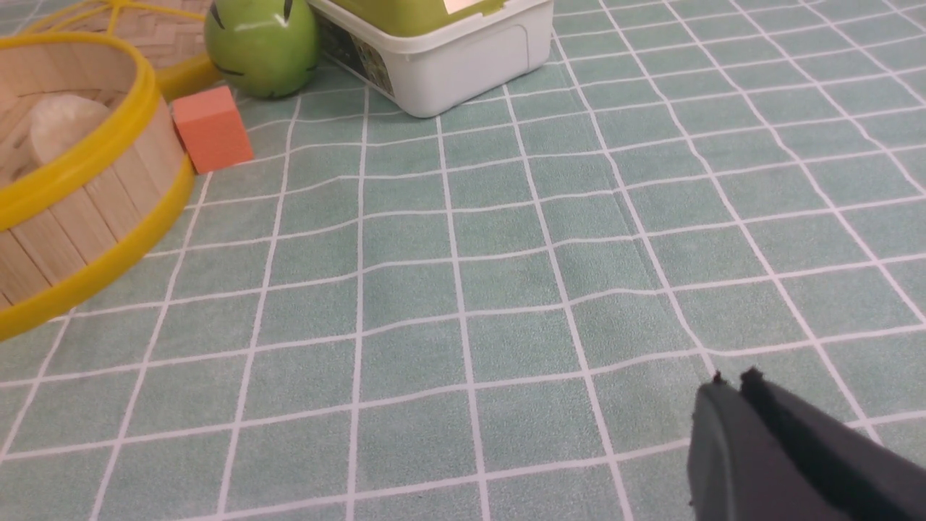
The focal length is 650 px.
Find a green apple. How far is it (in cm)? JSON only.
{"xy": [261, 45], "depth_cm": 42.9}
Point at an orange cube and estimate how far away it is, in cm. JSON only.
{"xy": [211, 129], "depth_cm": 39.4}
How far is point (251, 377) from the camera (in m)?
0.286
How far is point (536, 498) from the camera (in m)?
0.233
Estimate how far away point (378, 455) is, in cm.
25.1
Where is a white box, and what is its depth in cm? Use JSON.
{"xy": [449, 62], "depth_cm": 40.8}
